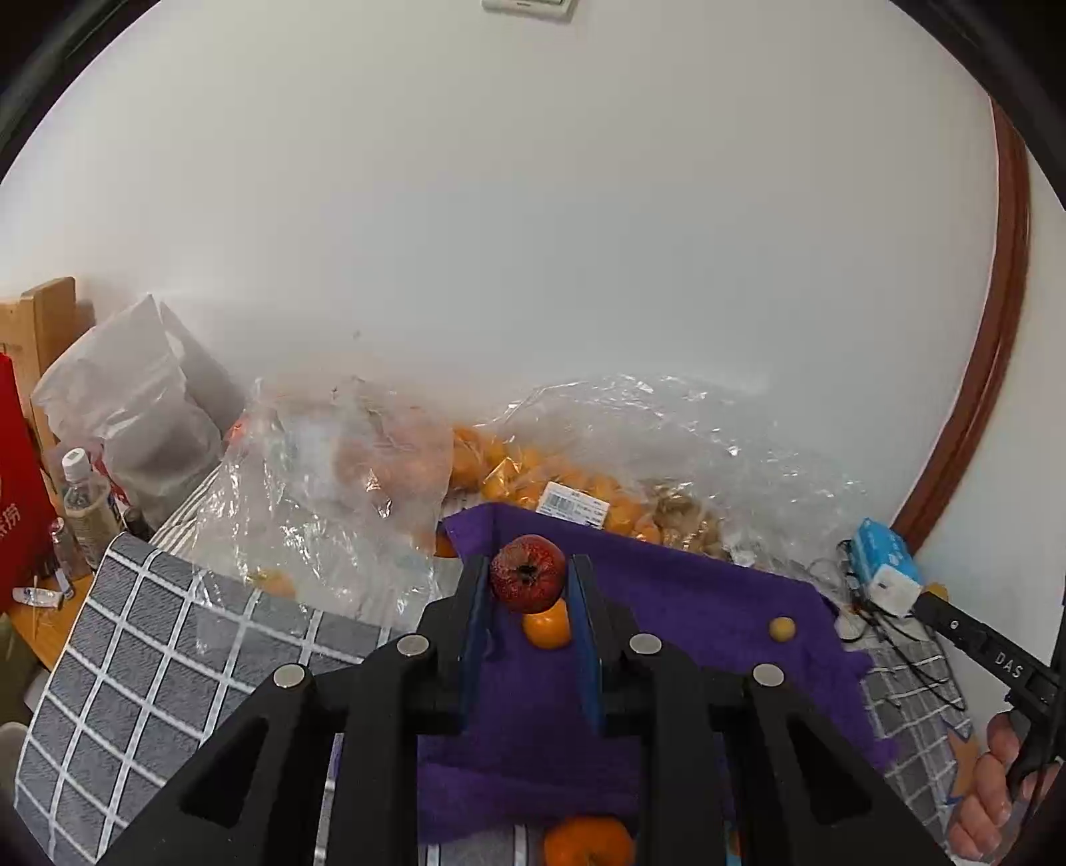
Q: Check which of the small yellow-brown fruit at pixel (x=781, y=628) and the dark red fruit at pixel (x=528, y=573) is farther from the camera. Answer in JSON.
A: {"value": "small yellow-brown fruit"}
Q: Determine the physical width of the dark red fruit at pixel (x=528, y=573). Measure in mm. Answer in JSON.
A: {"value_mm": 22}
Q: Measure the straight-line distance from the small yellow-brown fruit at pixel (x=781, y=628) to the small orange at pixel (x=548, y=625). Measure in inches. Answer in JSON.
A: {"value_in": 8.6}
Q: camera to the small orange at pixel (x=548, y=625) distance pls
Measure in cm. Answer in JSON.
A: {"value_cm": 23.3}
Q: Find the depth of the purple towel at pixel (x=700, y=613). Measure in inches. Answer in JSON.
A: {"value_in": 11.9}
